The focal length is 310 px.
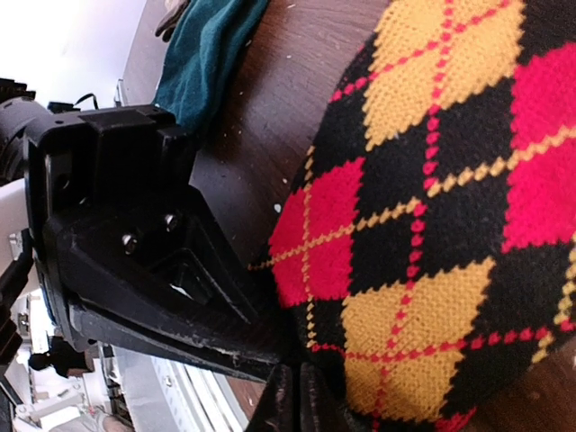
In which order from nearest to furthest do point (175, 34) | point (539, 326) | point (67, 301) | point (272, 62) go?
point (539, 326) < point (67, 301) < point (272, 62) < point (175, 34)

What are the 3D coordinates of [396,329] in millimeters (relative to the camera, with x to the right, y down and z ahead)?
(24, 26, 63)

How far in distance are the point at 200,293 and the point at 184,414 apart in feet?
0.536

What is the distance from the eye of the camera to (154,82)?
0.283 m

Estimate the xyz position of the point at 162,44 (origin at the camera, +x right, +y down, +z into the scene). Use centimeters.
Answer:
(-14.1, -18.5, 27.8)

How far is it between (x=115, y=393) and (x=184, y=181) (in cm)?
86.2

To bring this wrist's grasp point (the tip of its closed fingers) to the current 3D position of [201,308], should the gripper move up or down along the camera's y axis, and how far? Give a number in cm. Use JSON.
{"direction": "up", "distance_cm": 2.6}

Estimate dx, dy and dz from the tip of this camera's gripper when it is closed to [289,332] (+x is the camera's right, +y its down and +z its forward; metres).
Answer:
(-0.002, -0.016, 0.003)

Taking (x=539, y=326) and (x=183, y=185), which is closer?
(x=539, y=326)

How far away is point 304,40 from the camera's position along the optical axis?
107 millimetres

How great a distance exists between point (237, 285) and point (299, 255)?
0.093 feet

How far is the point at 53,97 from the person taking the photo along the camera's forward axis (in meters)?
0.487

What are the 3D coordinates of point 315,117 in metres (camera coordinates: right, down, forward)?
(0.008, -0.033, 0.102)

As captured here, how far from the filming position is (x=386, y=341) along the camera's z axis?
0.065m

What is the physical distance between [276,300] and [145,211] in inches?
2.21

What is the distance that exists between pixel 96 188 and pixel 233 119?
0.249 feet

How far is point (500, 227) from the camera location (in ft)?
0.155

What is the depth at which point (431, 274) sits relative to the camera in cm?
5.8

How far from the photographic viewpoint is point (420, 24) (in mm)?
56

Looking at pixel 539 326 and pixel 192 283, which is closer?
pixel 539 326

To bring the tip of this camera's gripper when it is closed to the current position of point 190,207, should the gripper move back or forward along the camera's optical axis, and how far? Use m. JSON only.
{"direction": "forward", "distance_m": 0.026}

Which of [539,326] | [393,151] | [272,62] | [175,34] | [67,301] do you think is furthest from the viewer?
[175,34]

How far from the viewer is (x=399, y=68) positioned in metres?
0.061

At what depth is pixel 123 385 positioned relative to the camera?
49.7 centimetres

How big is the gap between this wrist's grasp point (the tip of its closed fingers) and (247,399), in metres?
0.063

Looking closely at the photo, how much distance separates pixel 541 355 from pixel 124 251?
112mm

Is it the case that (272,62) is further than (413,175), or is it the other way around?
(272,62)
